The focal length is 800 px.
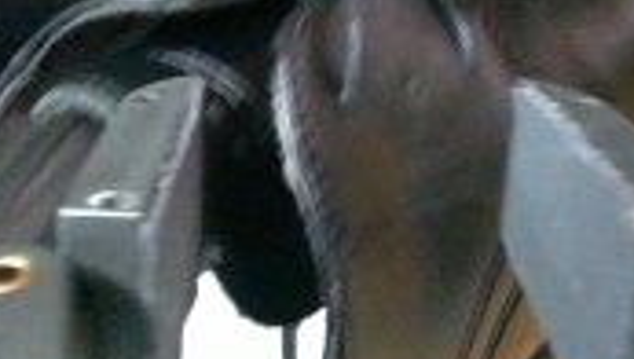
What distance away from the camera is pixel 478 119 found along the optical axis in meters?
0.136

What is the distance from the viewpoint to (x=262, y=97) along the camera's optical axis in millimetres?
119

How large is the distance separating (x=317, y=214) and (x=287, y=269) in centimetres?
2.6

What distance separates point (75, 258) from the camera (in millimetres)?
70

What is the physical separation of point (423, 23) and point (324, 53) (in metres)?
0.030

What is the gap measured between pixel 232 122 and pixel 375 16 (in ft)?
0.108

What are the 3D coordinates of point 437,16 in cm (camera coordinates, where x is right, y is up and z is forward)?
(2.2, 3.0, 14.4)

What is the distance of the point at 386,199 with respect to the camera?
112 mm

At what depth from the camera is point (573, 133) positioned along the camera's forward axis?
87mm

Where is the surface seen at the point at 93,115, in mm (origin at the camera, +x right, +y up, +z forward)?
(-35, 10, 124)

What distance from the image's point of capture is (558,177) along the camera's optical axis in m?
0.089

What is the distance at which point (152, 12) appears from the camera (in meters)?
0.132

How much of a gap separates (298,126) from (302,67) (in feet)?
0.038

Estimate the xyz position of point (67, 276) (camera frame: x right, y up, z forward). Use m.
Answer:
(-0.021, -0.008, 0.067)

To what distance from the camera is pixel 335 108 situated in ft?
0.367

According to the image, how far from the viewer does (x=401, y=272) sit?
0.111 meters
